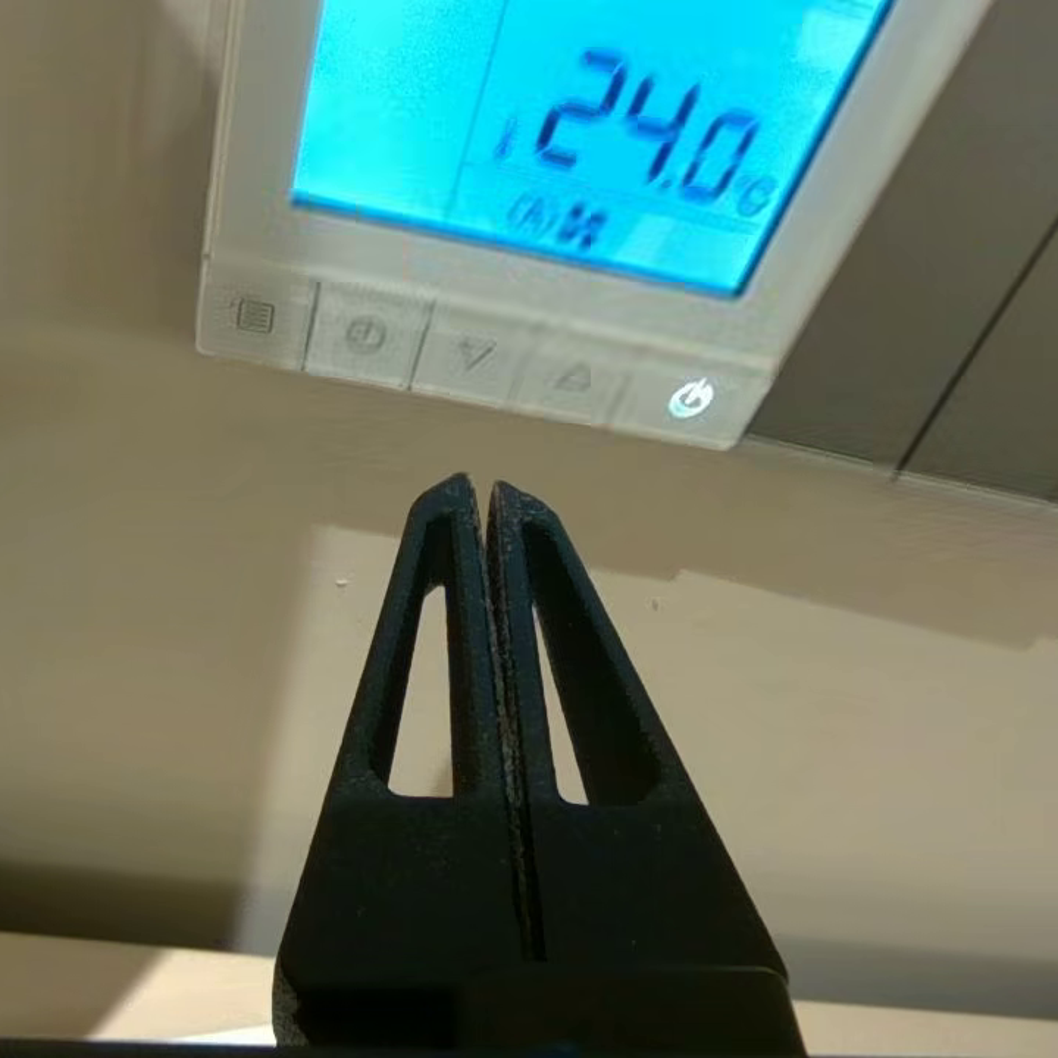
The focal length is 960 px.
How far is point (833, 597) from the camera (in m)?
0.21
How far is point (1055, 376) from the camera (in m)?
0.15
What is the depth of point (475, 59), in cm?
11.7
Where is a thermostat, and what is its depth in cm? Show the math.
Location: (550, 185)
Endpoints: (207, 224), (860, 224)
Span in pixels = 860 - 207 = 653 px
Real span ≈ 9.0 cm
Depth = focal length · real span / span in pixels = 960 · 9.0 / 653 = 13.2 cm
